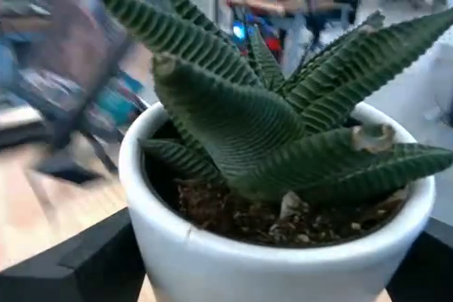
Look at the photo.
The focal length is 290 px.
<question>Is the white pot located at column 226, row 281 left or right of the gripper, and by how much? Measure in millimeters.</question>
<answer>left by 12 mm</answer>
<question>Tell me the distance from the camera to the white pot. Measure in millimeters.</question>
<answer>59 mm</answer>
